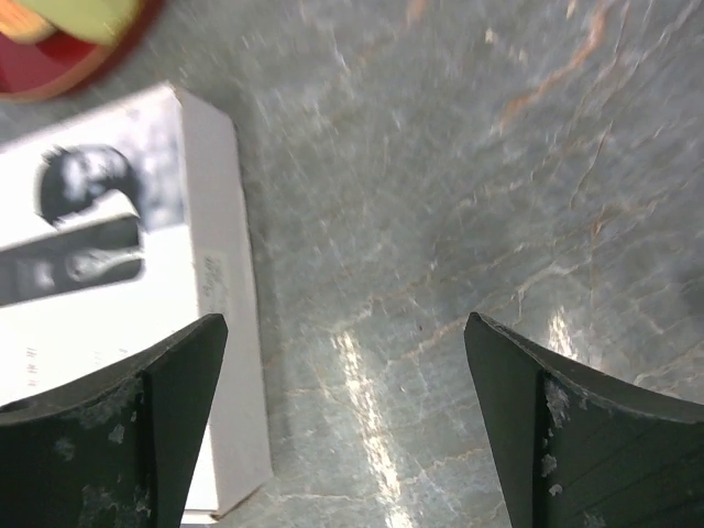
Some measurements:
- Please identify which of the surface at (529, 496) and the surface at (551, 41) is nearest the camera.
- The surface at (529, 496) is closest.
- How much further from the camera does the surface at (263, 140) appear to be than the surface at (80, 452) (centimeters)?
- Just about 25.3 cm.
- Estimate the true distance between the surface at (211, 169) and the surface at (551, 41). (Unit: centimeters)
- Straight line: 23.3 cm.
- The surface at (340, 218): more than 13 cm from the lens or not?
- Yes.
- Find the depth of the surface at (17, 238). (Unit: centimeters)
- Somewhere near 31.6 cm.
